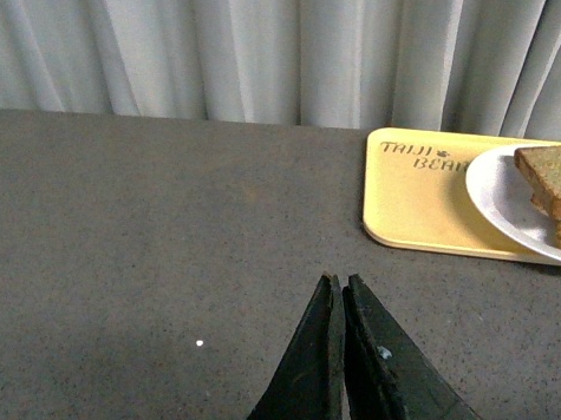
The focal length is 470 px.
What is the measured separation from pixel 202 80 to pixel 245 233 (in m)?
0.278

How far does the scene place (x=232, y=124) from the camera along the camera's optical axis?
0.673 metres

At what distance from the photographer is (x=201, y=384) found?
13.15 inches

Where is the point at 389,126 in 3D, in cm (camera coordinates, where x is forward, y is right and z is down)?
(66.5, 15.5, -11.9)

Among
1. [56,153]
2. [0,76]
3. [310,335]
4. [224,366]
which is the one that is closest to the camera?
[310,335]

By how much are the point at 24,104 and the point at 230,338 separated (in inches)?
21.83

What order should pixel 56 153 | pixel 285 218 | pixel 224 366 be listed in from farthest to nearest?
pixel 56 153 > pixel 285 218 > pixel 224 366

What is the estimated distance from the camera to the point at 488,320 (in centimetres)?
37.4

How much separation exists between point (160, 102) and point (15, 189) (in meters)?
0.225

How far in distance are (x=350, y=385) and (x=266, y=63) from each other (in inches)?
22.73

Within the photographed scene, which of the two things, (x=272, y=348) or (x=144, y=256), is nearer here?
(x=272, y=348)

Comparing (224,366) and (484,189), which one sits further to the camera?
(484,189)

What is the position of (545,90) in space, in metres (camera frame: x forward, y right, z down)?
(0.567, 0.330, -0.149)

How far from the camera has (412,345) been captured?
3.07 inches

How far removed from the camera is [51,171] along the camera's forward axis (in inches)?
22.54

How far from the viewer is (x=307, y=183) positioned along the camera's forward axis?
1.776ft

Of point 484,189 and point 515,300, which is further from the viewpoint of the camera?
point 484,189

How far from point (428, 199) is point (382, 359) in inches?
17.93

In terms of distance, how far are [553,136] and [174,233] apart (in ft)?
1.635

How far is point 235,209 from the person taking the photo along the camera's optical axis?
19.78 inches

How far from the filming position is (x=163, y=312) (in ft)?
1.274

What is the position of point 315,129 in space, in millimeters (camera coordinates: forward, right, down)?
(658, 50, -114)

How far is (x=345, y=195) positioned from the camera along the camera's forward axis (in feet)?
1.703
